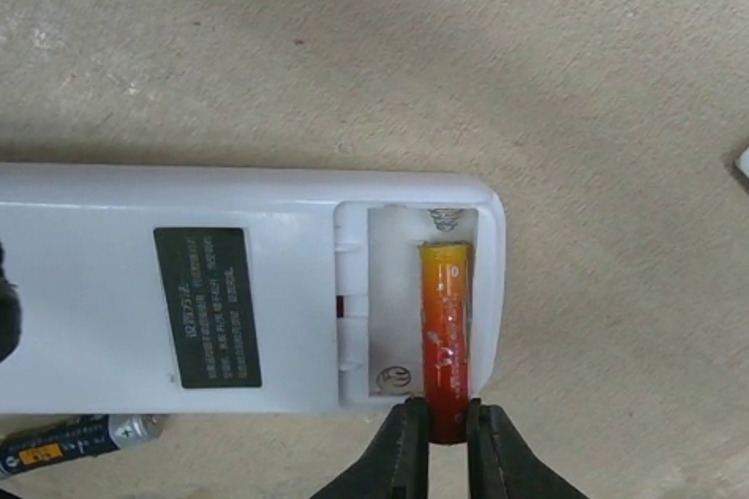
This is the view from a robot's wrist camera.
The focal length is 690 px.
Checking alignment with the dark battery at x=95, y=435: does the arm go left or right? Easy: left.
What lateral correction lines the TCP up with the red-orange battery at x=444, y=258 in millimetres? Something like 1 mm to the left.
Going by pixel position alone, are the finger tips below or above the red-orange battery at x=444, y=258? In the image, the finger tips are below the red-orange battery at x=444, y=258.
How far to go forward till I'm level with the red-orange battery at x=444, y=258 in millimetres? It's 14 mm.
